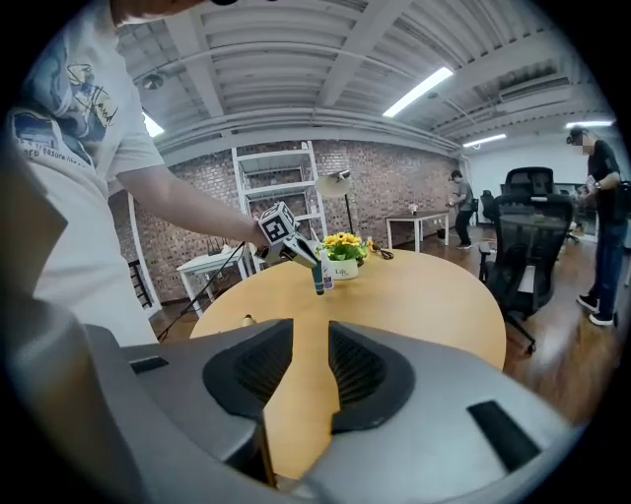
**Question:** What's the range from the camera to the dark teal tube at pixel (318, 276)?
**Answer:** 45.2 centimeters

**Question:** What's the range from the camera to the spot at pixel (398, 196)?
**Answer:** 295.5 centimeters

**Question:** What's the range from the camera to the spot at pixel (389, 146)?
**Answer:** 274.3 centimeters

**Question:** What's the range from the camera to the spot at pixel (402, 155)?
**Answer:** 285.5 centimeters

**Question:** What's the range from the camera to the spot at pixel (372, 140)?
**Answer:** 257.6 centimeters

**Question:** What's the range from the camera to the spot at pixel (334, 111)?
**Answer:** 182.4 centimeters

